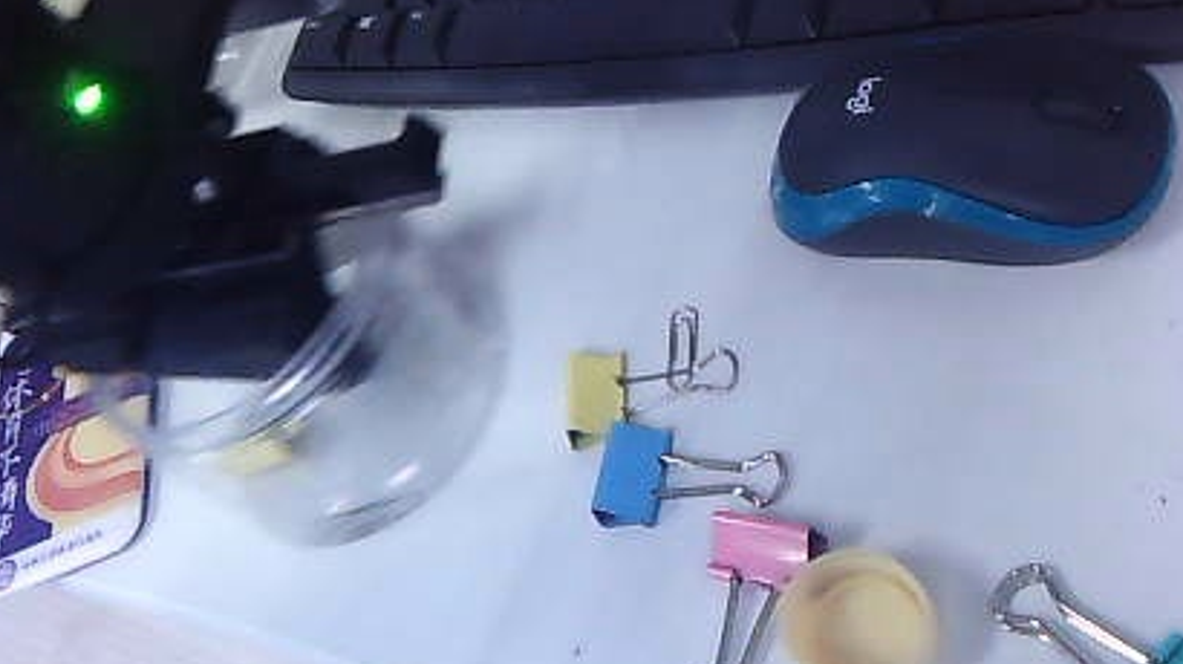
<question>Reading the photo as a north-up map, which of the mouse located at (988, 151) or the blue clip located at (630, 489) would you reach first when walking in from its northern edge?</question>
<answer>The mouse.</answer>
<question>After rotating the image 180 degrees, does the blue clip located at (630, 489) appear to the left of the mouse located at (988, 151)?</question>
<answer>No.</answer>
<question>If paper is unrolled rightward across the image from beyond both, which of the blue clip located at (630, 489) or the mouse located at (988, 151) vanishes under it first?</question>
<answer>The blue clip.</answer>
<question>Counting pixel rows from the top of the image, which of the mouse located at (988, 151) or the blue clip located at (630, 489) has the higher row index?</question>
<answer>The blue clip.</answer>
